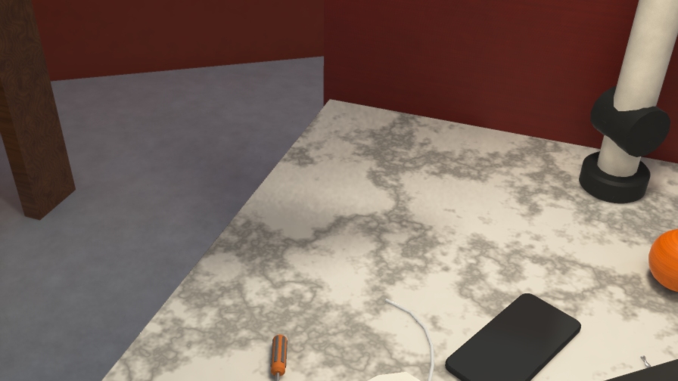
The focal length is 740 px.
Question: Figure out whether the spot at pixel (575, 26) or the phone @ (514, 342) is nearer the camera.
Answer: The phone @ (514, 342).

Question: Give me the range from the camera to the screwdriver @ (278, 356).
Answer: 0.772 m.

Question: Distance of the spot at pixel (502, 319) from the lens?
Answer: 0.831 m.

Question: Straight-line distance, the phone @ (514, 342) to the screwdriver @ (278, 356)?
Answer: 0.257 m.

Question: From where this photo was taken, how far away is the spot at pixel (630, 181)?
Answer: 1.015 m.

